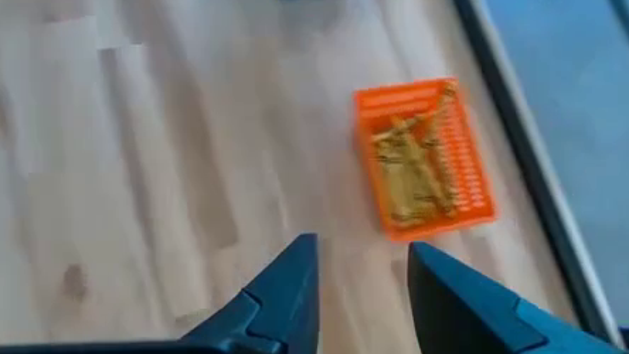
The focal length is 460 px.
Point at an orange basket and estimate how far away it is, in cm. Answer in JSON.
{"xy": [403, 101], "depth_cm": 47.5}
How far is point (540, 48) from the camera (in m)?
1.682
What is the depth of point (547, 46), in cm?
169.4
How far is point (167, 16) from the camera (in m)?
0.488
